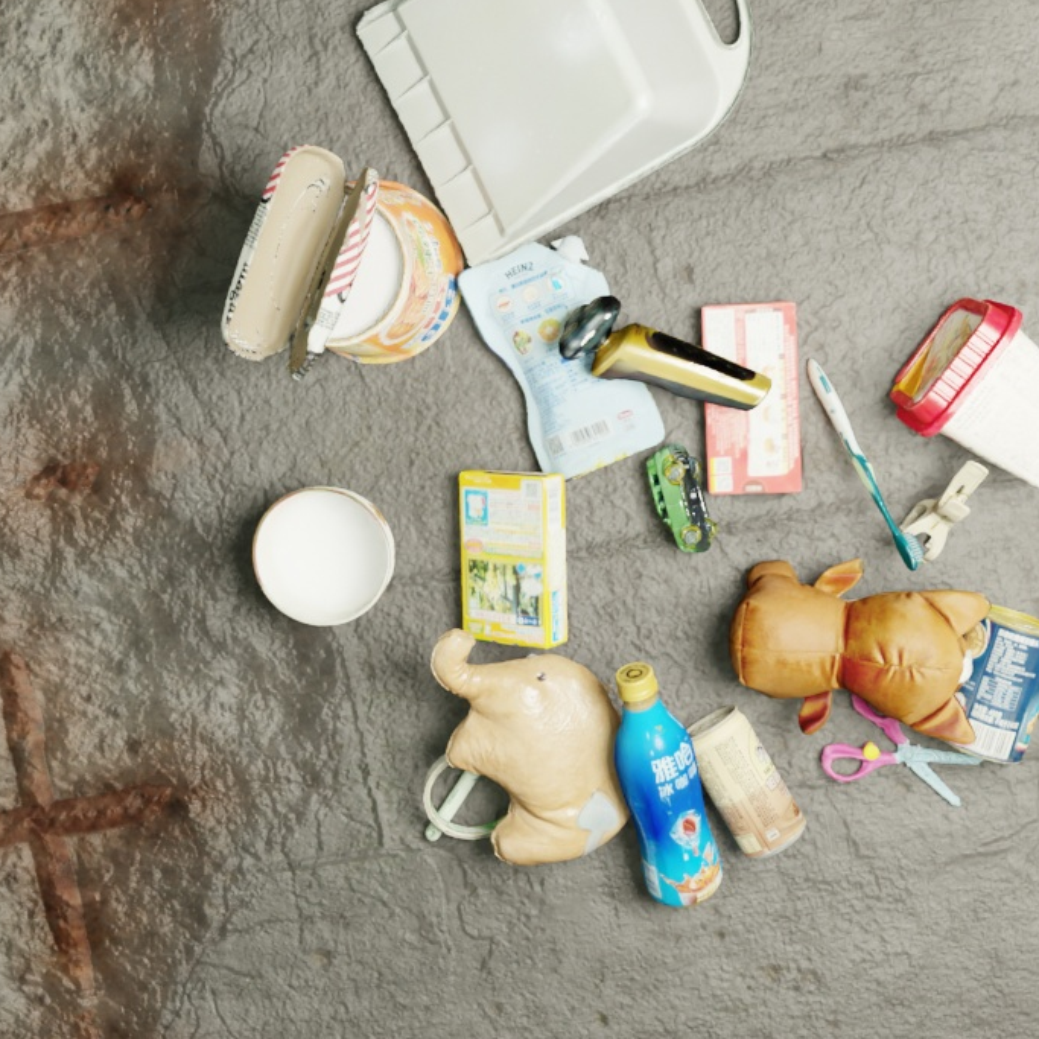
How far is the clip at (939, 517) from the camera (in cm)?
109.1
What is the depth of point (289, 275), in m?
0.965
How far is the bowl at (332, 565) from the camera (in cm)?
114.8
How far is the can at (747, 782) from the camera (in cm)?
114.3
